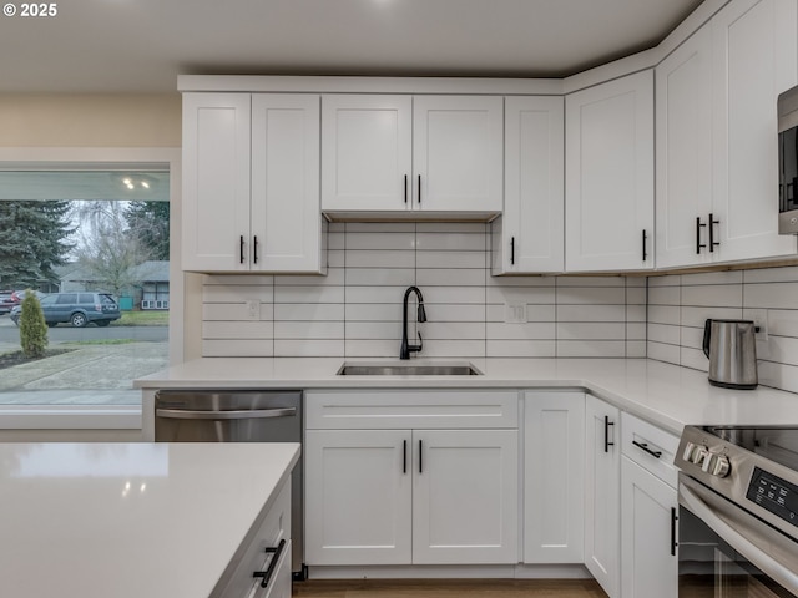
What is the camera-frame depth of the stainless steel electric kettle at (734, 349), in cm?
177.9
